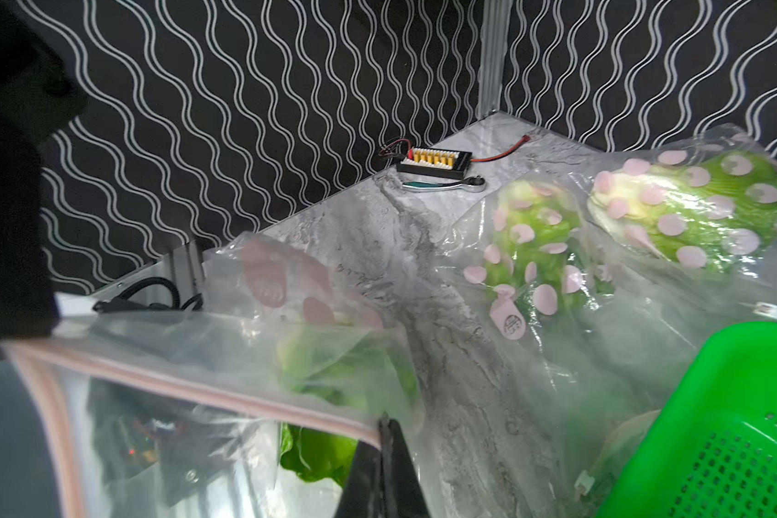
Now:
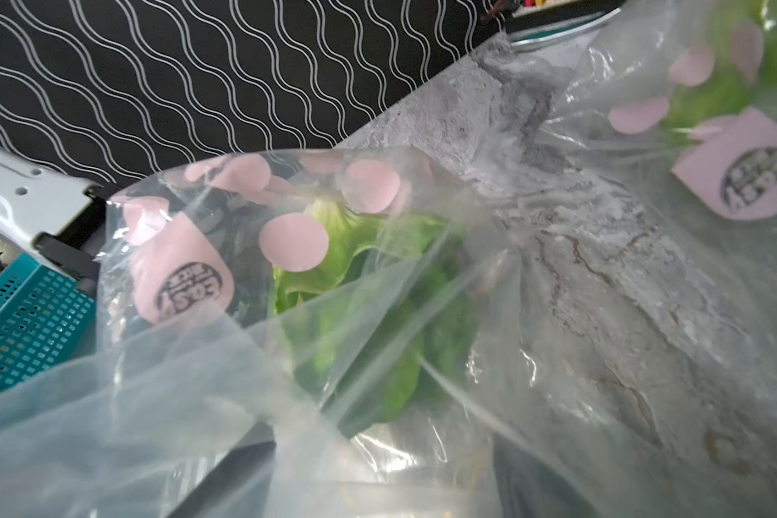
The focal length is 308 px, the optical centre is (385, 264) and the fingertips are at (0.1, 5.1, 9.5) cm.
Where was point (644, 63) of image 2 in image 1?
[475, 244]
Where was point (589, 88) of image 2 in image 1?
[453, 247]
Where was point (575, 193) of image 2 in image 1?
[447, 300]
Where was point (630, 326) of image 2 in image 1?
[477, 376]
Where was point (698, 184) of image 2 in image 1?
[497, 322]
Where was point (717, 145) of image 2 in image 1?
[502, 308]
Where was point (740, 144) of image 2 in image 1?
[508, 312]
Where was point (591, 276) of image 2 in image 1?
[459, 350]
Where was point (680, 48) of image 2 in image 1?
[488, 243]
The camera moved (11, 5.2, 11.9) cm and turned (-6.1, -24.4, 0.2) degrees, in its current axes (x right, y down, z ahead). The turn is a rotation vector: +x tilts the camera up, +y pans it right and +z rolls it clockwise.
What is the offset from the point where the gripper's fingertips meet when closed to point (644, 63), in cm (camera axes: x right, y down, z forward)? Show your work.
Match in image 1: (475, 244)
Lens distortion: small, but non-square pixels can throw off triangulation
Depth by eye ≈ 18.7 cm
Right of the camera ≈ 15.8 cm
Down from the camera ≈ -11.4 cm
From the fingertips = (right, down, depth) - fingertips = (15.8, -11.4, 18.7) - (0.1, 5.1, 9.5) = (15.7, -16.5, 9.2) cm
Would the fingertips close on that exact spot? no
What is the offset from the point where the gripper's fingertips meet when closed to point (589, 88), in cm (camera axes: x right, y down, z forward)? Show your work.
Match in image 1: (453, 247)
Lens distortion: small, but non-square pixels can throw off triangulation
Depth by eye ≈ 21.2 cm
Right of the camera ≈ 14.1 cm
Down from the camera ≈ -11.3 cm
From the fingertips = (right, down, depth) - fingertips = (14.1, -11.3, 21.2) - (0.1, 5.1, 9.5) = (14.0, -16.4, 11.7) cm
Would the fingertips close on that exact spot? no
